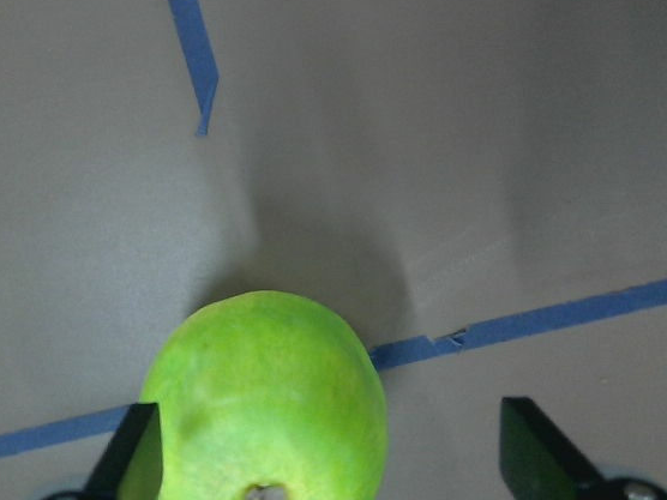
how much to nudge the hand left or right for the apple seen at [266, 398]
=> Probably 1.7 centimeters to the left.
